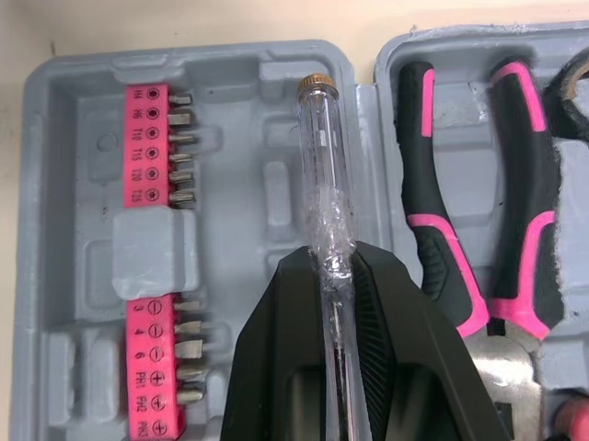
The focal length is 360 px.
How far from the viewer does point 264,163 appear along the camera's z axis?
13.7cm

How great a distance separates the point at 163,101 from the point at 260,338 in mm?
106

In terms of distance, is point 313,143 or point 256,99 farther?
point 256,99

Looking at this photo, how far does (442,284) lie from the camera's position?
0.12 meters

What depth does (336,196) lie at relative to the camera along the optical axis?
0.325ft

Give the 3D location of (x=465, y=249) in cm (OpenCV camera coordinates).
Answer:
(6.4, 1.1, 13.7)

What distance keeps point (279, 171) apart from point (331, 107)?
1.30 inches

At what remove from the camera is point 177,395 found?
121 mm

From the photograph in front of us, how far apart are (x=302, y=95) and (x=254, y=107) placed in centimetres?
3.4

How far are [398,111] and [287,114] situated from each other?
0.04 meters

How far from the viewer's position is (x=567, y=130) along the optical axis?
13.5cm

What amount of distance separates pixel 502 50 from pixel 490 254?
0.260ft

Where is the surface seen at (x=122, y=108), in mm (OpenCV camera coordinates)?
(-71, -46, 147)

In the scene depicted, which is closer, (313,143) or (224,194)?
(313,143)

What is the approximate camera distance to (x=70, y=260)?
0.441ft

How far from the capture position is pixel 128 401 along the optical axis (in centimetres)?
12.3

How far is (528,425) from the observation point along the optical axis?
119mm

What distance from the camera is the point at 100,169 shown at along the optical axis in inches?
5.60

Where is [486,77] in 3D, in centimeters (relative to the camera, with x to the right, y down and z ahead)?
(7.8, -5.9, 14.6)

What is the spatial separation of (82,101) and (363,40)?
121 millimetres
